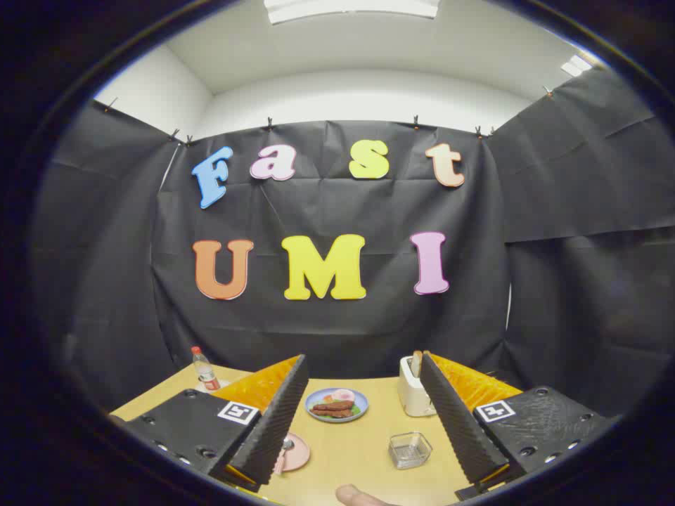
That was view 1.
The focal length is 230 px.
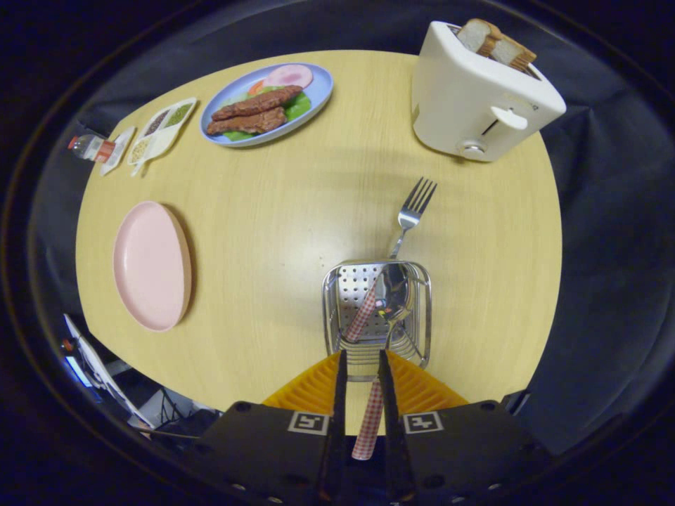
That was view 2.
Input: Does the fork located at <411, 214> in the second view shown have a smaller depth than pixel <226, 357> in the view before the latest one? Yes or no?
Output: yes
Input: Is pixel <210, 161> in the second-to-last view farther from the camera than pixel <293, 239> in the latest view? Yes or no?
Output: yes
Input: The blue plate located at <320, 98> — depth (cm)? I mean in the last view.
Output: 25.0 cm
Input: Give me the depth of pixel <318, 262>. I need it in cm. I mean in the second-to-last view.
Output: 97.7 cm
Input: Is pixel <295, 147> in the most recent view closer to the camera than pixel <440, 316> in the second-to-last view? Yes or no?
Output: yes
